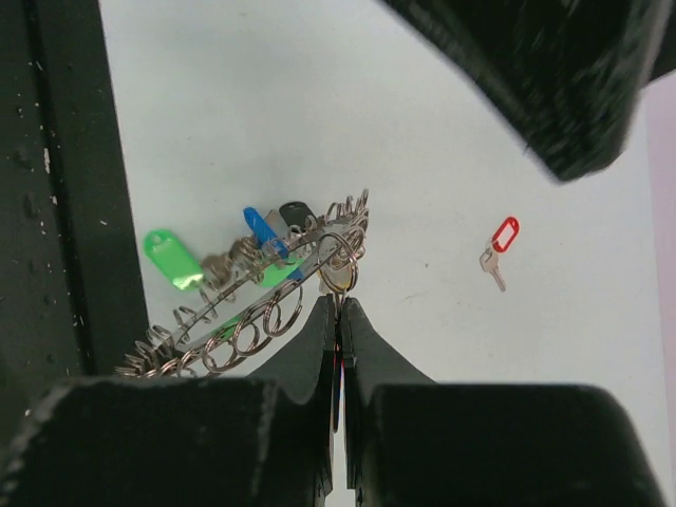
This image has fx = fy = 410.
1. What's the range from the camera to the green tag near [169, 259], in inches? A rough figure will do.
11 inches
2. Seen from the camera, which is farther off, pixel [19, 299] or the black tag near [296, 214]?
the black tag near [296, 214]
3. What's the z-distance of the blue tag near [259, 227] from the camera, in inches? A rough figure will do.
12 inches
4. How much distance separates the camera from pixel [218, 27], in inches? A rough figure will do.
12 inches
